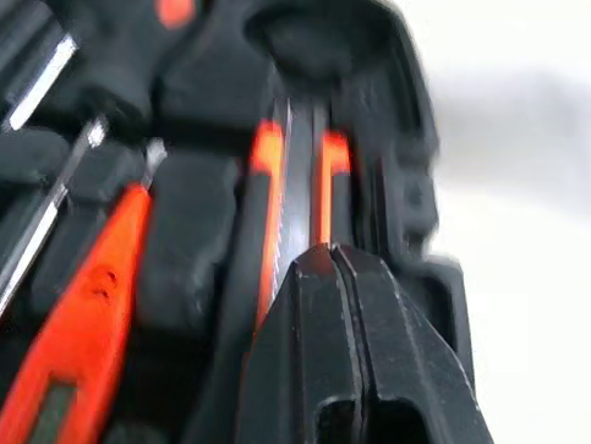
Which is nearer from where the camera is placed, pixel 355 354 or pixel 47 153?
pixel 355 354

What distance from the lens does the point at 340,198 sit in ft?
0.41

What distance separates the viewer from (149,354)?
98 millimetres

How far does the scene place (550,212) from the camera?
0.572ft

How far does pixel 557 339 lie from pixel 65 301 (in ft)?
0.43

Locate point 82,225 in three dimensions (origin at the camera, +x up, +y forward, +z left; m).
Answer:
(-0.001, 0.113, 0.051)

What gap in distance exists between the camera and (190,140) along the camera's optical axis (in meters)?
0.15

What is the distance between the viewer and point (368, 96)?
0.520 feet

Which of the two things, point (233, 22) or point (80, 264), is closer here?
point (80, 264)

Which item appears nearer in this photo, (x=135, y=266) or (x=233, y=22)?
(x=135, y=266)

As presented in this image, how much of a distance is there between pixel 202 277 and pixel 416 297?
0.05m

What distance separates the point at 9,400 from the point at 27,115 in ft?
0.30

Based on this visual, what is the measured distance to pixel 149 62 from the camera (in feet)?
0.51

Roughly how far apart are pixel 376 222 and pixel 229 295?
0.04 meters

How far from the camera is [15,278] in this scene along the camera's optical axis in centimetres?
10.4

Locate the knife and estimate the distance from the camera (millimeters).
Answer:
(322,180), 128 millimeters

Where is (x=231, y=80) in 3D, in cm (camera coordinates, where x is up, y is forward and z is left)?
(4.6, 15.6, 2.1)

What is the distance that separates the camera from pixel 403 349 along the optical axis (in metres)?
0.06

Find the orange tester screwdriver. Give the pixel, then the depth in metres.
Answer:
(59,394), 0.083 metres
